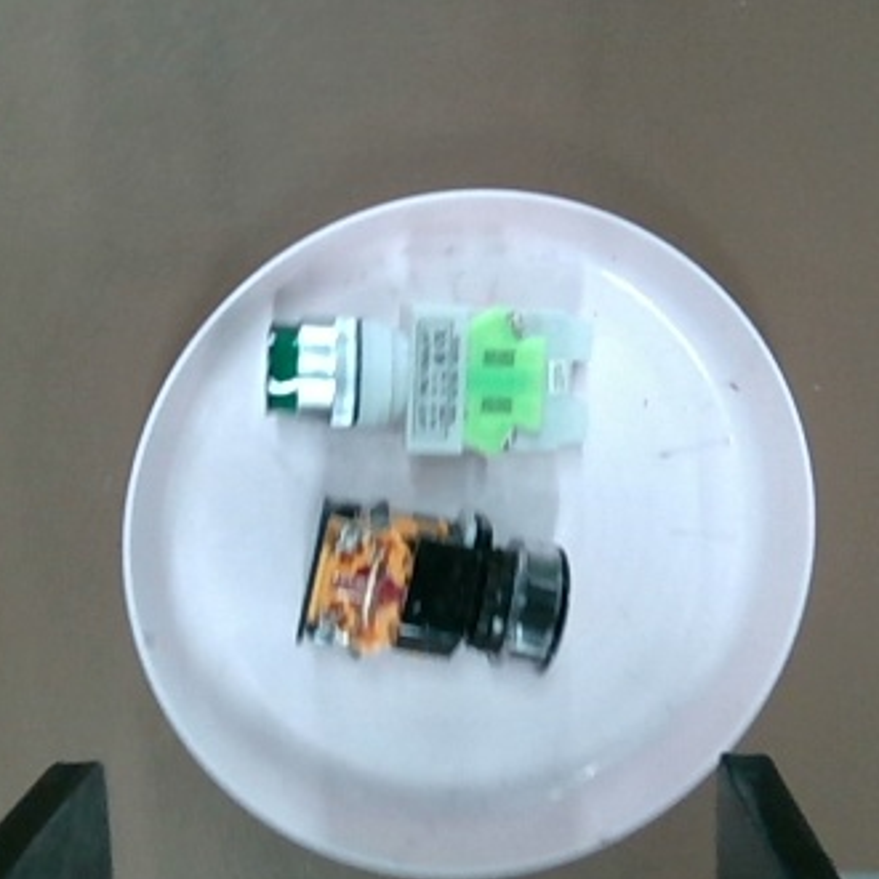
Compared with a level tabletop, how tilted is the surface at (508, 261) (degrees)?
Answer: About 9°.
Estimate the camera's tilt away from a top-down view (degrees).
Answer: About 11°.
